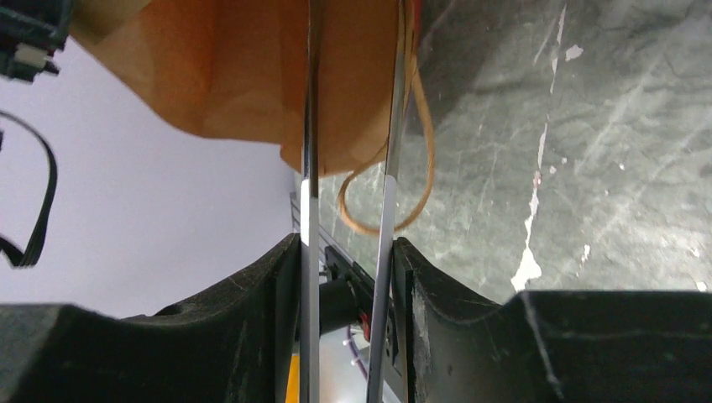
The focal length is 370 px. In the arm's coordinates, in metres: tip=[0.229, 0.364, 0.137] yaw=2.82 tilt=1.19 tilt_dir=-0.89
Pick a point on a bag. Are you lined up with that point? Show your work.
Bag: at (201, 56)
Where the gripper would land if it went straight down: (559, 199)
Gap right in the picture ≈ -0.171 m
Gap up in the picture ≈ 0.076 m
Picture right, in the arm's axes = (cos(yaw), sin(yaw)) = (cos(2.82), sin(2.82)) = (-0.949, 0.316)
Picture up, in the arm's axes = (-sin(yaw), cos(yaw)) = (-0.316, -0.949)
Move = gap right × picture right + gap up × picture up = -0.171 × (-0.949, 0.316) + 0.076 × (-0.316, -0.949) = (0.138, -0.126) m
Target = tip + move = (0.229, 0.364) + (0.138, -0.126) = (0.367, 0.238) m
Distance to move = √(0.138² + (-0.126)²) = 0.187 m
Lined up (within 0.02 m)? 0.187 ≥ 0.02, so no
